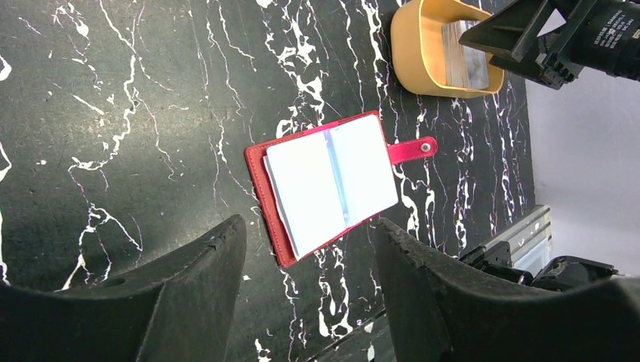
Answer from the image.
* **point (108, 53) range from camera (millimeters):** 200
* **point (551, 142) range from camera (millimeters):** 605
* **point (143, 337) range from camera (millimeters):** 61
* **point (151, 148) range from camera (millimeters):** 215
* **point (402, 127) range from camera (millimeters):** 374
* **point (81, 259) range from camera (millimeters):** 192
